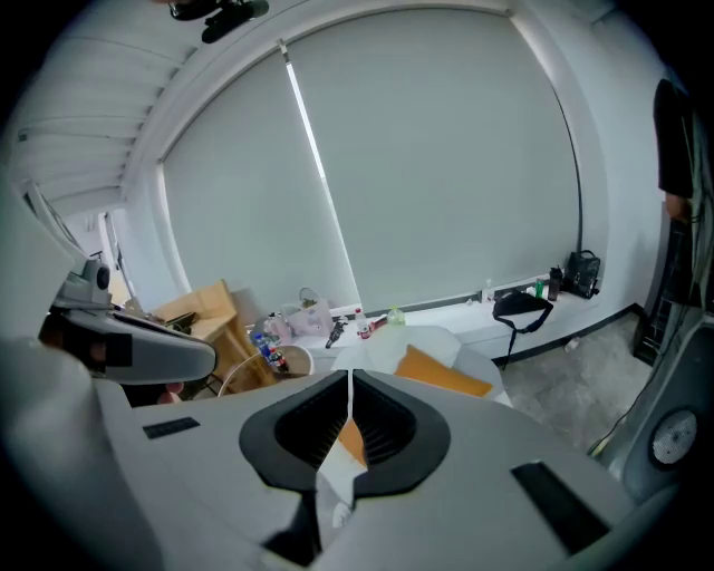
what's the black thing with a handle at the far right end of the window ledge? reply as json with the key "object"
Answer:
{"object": "bag"}
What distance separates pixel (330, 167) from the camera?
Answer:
The photo places pixel (330, 167) at a depth of 32.2 in.
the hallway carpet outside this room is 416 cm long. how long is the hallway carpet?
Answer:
416 cm
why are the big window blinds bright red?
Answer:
the blinds aren't red, they're a pale grey.
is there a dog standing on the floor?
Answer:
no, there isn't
